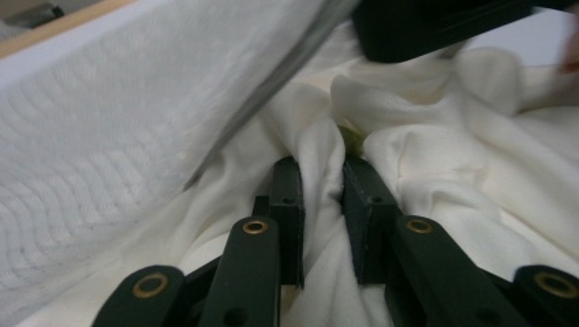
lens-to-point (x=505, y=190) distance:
97 mm.
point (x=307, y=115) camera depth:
99 mm.
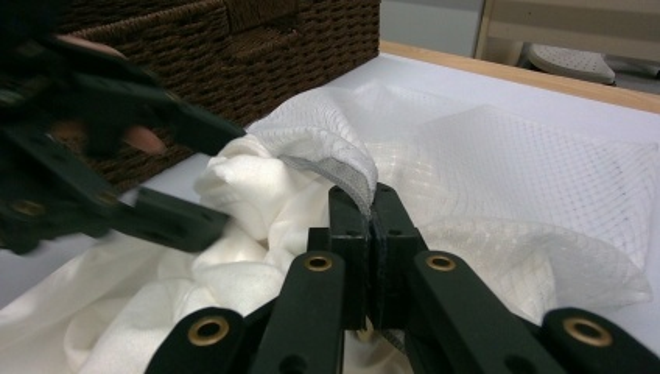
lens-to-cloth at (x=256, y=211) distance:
142 mm.
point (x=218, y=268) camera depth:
122 mm.
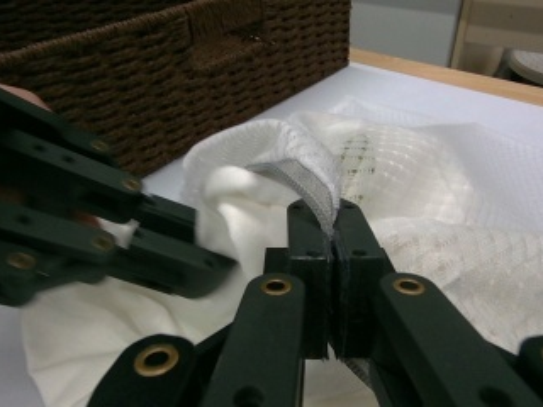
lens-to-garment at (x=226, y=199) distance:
126 mm.
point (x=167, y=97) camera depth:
309 mm.
